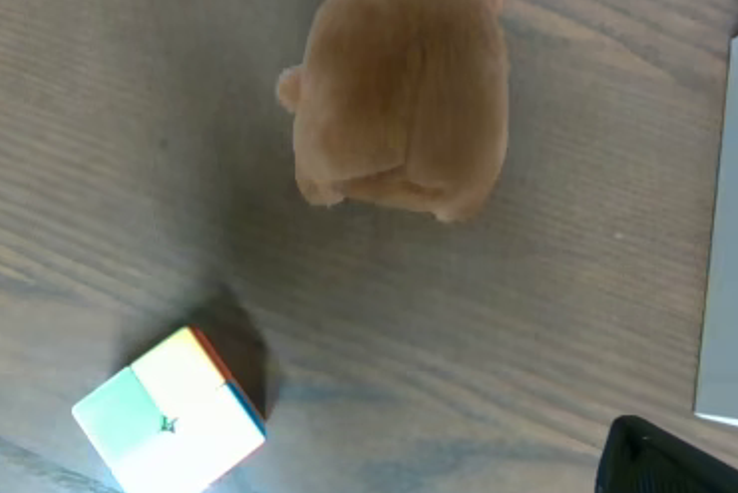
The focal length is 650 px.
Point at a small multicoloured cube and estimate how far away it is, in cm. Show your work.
Position in the image: (170, 420)
Edge pixels: (111, 467), (233, 381)
Size in pixels = √((233 - 111)² + (467 - 381)²) = 149 px
Physical size ≈ 5.1 cm
Depth = focal length × physical size / size in pixels = 650 × 5.1 / 149 = 22.2 cm
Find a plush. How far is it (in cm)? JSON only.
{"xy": [391, 92], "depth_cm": 22.7}
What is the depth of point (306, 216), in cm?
29.3
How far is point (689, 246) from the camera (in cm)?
29.7
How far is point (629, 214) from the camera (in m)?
0.299
